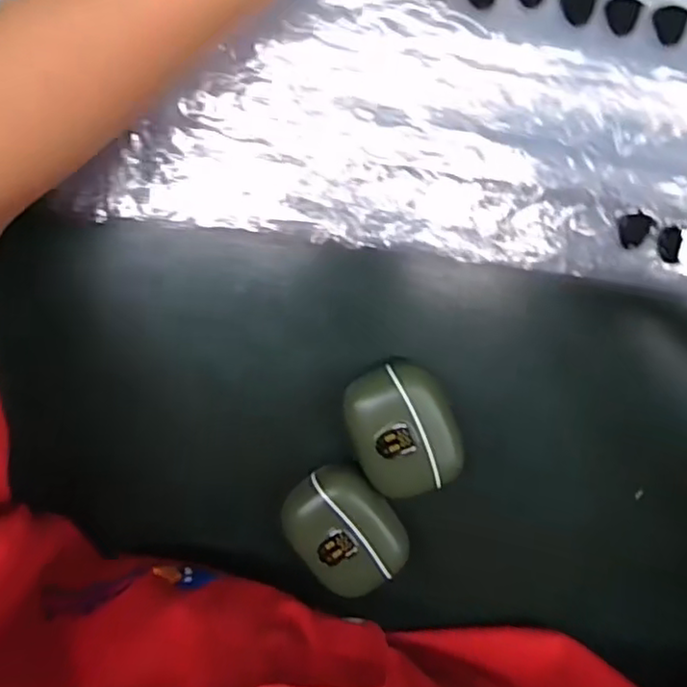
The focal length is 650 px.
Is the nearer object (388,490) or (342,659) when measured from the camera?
(342,659)

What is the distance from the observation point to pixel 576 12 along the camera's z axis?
0.27 metres

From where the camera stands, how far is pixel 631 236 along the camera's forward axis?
29.3 centimetres

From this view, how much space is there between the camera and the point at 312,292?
300 millimetres

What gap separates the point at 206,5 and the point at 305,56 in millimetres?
74

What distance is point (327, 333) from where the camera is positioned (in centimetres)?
30.5

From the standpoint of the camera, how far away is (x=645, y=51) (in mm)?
279

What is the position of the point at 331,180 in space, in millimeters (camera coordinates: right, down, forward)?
(-5, -72, 286)

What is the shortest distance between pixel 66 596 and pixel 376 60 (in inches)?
10.28

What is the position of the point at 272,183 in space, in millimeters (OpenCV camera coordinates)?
(-31, -71, 286)

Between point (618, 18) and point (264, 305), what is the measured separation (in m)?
0.20

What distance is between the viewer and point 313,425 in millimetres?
309

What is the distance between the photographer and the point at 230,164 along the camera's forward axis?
285 millimetres

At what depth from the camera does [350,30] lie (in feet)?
0.90

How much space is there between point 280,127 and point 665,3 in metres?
0.17

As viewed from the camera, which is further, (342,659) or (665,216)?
(665,216)

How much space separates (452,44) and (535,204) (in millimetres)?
77

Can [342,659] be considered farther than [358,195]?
No

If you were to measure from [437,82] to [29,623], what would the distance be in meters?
0.27

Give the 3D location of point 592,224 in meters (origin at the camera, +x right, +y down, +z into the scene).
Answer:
(0.112, -0.054, 0.292)

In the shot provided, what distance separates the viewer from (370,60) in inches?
10.96
